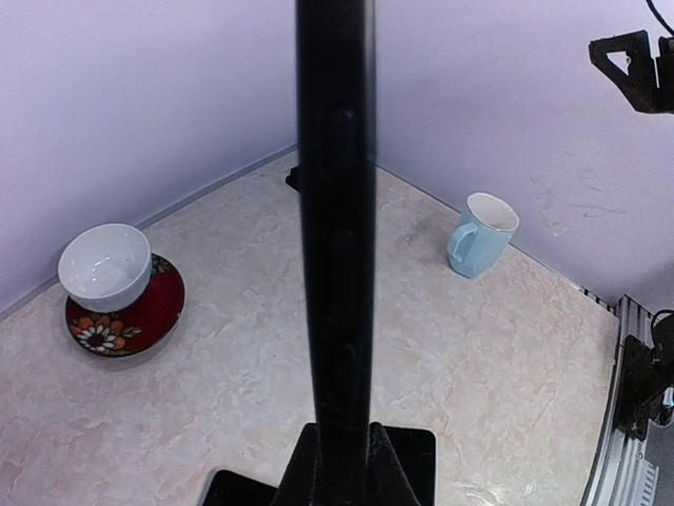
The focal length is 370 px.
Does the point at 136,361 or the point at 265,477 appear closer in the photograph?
the point at 265,477

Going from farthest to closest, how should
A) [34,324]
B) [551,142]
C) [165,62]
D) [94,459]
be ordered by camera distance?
[551,142] > [165,62] > [34,324] > [94,459]

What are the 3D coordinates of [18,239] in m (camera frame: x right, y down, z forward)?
(-0.414, -0.018, 0.358)

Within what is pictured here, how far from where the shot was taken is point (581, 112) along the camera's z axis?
499 millimetres

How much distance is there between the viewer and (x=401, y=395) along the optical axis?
15.64 inches

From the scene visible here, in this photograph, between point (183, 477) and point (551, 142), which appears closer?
point (183, 477)

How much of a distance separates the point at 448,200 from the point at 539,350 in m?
0.39

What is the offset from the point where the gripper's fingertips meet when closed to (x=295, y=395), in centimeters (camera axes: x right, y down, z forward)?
(-4.7, 10.2, 28.5)

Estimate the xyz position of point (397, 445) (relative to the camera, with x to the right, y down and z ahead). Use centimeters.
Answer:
(6.1, 19.7, 34.6)

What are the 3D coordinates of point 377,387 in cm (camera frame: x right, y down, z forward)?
(4.5, 15.1, 40.1)

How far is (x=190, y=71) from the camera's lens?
1.500 feet

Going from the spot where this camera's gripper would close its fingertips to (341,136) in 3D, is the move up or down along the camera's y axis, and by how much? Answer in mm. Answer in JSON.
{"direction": "up", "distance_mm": 63}

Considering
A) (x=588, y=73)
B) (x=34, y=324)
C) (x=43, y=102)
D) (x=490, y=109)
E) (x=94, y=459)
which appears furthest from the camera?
(x=490, y=109)

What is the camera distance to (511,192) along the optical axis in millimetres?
659

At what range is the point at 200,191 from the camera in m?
0.60

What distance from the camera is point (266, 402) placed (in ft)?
1.21

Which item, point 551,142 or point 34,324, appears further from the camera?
point 551,142

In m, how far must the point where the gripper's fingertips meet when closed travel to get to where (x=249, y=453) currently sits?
0.29

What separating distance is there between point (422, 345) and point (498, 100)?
1.466ft

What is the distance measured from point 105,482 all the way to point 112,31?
49.0 centimetres

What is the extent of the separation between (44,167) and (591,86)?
2.620 feet

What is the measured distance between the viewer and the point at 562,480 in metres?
0.33

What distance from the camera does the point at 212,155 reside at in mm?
593

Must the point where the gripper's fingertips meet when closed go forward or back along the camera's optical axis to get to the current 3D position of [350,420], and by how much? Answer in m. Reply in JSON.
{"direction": "back", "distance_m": 0.037}

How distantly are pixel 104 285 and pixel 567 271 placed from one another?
79.4 cm

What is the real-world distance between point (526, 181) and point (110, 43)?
699mm

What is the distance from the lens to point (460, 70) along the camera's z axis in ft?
1.96
